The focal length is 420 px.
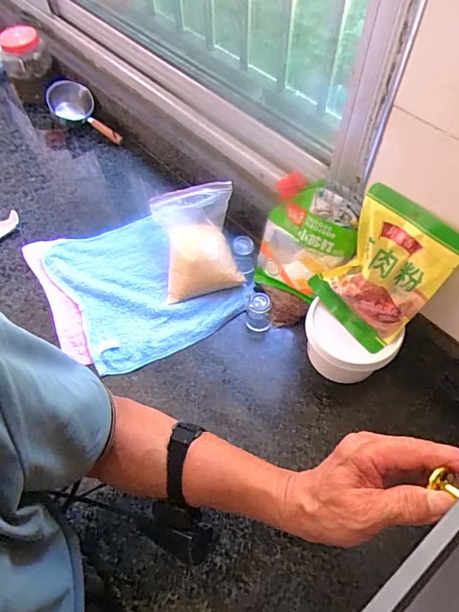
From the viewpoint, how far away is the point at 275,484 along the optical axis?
347 mm

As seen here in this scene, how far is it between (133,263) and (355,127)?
41.8cm

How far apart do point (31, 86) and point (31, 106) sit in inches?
1.74

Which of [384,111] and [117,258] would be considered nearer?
[384,111]

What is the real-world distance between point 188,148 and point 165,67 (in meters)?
0.160

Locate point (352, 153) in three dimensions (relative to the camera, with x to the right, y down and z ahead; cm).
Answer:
(16.6, -20.7, 56.7)

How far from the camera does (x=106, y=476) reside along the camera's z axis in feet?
1.303

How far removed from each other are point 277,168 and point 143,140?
343 mm

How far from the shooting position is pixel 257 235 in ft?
2.533

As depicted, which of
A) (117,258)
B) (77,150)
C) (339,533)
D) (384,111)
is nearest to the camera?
(339,533)

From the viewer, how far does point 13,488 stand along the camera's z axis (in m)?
0.277

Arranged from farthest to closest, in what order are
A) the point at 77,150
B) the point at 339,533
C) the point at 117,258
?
1. the point at 77,150
2. the point at 117,258
3. the point at 339,533

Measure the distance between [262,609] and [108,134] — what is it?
89.7 cm

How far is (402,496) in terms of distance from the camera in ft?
0.938

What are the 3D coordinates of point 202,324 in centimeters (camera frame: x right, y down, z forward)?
(-4.4, 3.0, 67.7)

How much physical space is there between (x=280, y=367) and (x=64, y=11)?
926 millimetres

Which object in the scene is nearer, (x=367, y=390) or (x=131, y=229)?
(x=367, y=390)

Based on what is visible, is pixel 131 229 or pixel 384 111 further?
pixel 131 229

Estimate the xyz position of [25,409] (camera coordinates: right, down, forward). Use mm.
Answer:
(-132, 67, 271)

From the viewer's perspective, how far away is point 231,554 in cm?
51.9

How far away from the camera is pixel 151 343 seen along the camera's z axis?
0.659 metres

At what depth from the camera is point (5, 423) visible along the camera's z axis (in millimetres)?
258

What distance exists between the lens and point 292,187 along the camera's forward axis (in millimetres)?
588
